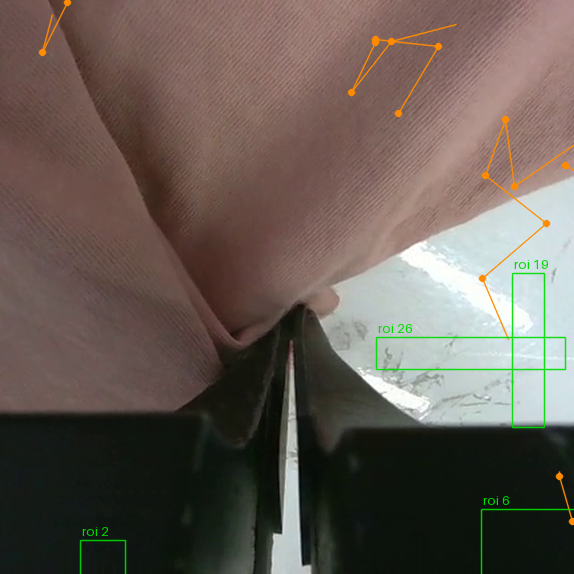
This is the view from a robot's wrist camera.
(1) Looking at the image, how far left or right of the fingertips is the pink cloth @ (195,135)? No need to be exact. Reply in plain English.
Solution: It's 0.02 metres left.
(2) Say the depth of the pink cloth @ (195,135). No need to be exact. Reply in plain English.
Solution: Roughly 0.11 metres from the viewpoint.
